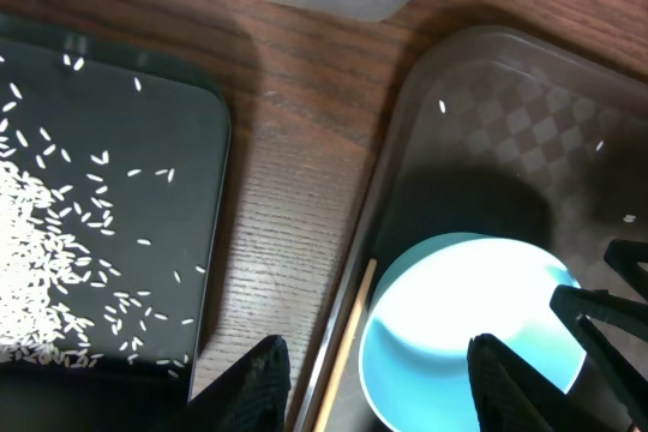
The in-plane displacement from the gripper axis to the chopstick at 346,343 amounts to 2.0 centimetres left and 9.9 centimetres down.
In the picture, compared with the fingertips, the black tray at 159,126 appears higher.
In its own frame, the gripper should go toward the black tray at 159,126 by 10.7 centimetres left and 2.9 centimetres up.
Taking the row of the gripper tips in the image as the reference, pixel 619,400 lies below it.
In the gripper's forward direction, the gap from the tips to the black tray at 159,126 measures 11.7 centimetres.
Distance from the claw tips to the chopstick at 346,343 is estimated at 14.6 centimetres.
